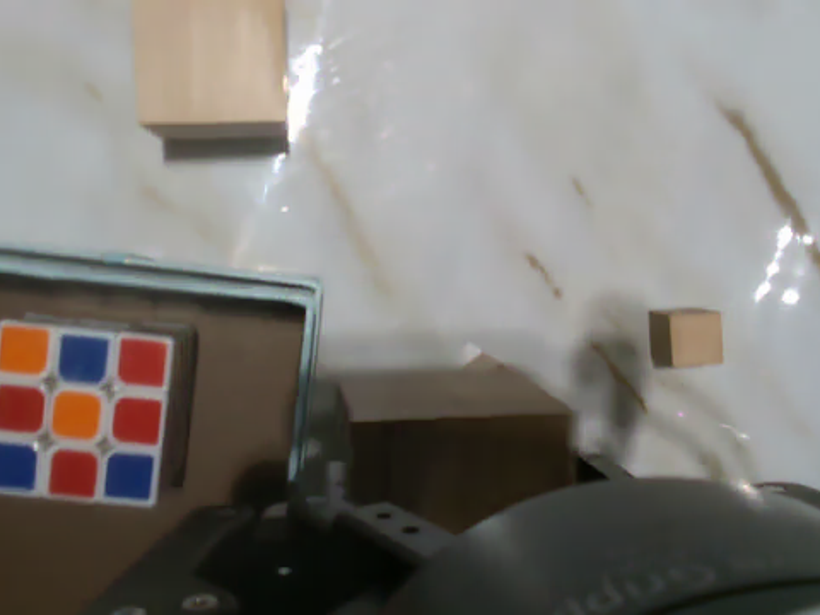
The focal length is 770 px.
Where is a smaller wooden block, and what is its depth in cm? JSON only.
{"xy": [685, 330], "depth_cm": 29.8}
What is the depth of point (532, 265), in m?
0.312
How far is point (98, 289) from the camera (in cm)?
30.3
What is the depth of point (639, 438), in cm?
32.1
